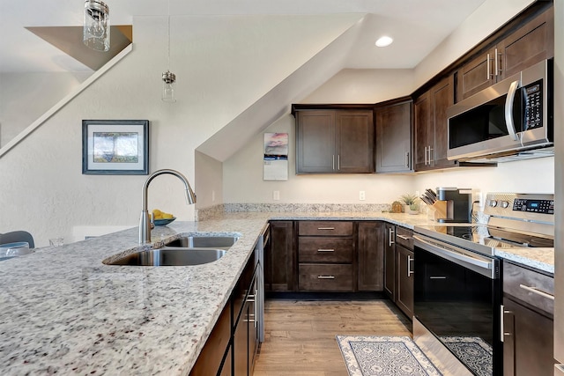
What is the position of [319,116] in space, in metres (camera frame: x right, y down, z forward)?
(0.43, -0.81, 3.11)

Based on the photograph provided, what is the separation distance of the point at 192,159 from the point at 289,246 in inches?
50.9

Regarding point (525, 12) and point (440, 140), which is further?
point (440, 140)

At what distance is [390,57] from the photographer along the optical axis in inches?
120

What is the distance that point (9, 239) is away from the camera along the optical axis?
1.67m

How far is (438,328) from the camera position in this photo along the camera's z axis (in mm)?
1755

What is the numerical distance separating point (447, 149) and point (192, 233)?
206cm

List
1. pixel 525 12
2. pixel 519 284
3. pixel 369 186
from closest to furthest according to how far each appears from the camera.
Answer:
pixel 519 284, pixel 525 12, pixel 369 186

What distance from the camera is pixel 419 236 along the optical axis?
2.03 metres

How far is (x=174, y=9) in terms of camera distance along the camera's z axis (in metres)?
2.28

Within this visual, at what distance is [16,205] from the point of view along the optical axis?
7.77ft

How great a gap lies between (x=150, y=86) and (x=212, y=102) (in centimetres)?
56

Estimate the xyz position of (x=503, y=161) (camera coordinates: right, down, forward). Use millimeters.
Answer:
(1607, -192, 1984)

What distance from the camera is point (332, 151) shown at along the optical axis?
312 centimetres

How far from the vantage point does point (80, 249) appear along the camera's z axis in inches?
48.6

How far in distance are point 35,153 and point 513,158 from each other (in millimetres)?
3724

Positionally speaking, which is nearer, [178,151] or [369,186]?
[178,151]

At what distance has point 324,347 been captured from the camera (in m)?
2.01

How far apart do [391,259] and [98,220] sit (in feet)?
8.84

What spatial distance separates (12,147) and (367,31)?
329cm

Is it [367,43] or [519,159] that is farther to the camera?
[367,43]

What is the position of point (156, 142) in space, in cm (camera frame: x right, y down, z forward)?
(-110, -40, 240)

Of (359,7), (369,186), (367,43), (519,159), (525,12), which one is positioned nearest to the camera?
(525,12)
